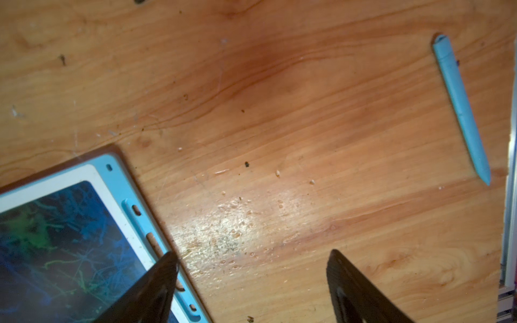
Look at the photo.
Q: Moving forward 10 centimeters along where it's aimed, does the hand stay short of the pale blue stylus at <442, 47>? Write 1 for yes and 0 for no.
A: 0
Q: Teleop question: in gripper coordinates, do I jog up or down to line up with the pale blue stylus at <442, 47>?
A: The gripper should go up.
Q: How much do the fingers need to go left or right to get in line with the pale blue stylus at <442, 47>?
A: About 4.8 inches to the right, I think.
